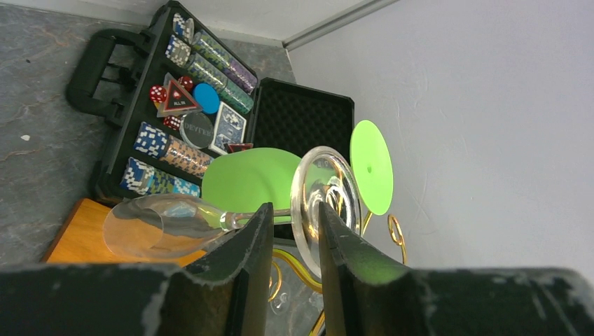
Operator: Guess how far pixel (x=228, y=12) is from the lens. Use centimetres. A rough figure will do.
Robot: 60 cm.
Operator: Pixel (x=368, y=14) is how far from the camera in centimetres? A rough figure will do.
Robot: 76 cm.
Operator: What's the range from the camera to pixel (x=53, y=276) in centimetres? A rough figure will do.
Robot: 3 cm.
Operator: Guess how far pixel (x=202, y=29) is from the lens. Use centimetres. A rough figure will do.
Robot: 50 cm.
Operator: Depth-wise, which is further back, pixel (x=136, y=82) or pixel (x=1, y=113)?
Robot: Pixel (x=136, y=82).
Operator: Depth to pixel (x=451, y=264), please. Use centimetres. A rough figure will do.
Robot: 82 cm.
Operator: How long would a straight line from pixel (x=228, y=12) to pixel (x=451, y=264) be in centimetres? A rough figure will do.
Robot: 83 cm.
